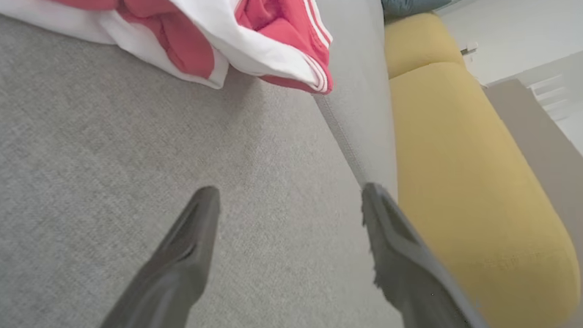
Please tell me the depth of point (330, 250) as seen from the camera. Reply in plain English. That's 0.311 meters.
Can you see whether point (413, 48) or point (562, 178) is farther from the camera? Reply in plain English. Point (413, 48), it's more distant.
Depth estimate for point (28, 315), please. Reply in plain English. Approximately 0.115 meters.
